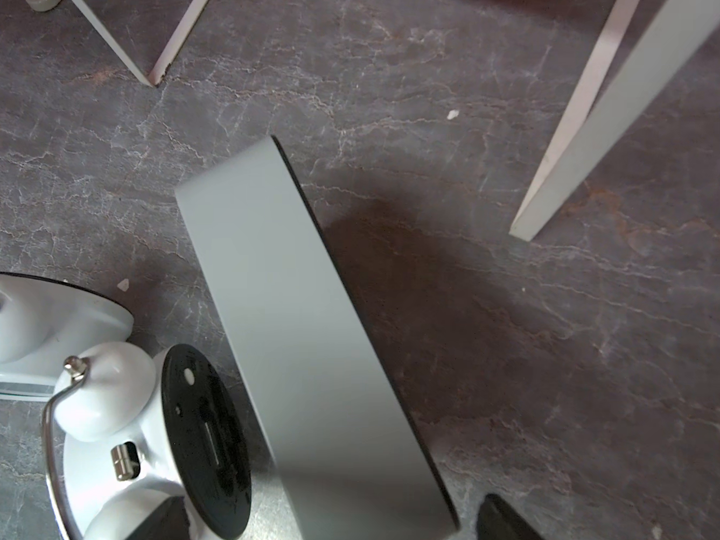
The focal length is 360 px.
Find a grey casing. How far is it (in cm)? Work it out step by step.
Pixel: (371, 504)
Opposite edges: (247, 390), (366, 333)
Span in the image = sqrt((366 - 247)^2 + (390 - 333)^2) = 132 px
Physical span: about 4.0 cm
Depth = focal length * physical span / span in the image = 360 * 4.0 / 132 = 10.9 cm
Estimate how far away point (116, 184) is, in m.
0.267
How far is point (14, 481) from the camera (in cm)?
23.7
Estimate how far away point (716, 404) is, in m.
0.177
